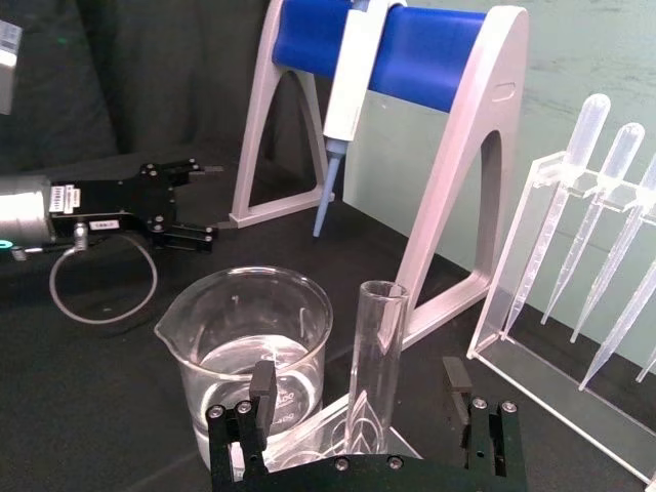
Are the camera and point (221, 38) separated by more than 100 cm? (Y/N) N
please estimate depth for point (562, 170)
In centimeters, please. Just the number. 26.8
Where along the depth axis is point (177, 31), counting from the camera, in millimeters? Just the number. 694
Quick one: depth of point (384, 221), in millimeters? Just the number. 974
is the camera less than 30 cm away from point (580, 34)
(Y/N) N
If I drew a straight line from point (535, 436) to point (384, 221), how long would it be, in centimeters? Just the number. 70.0
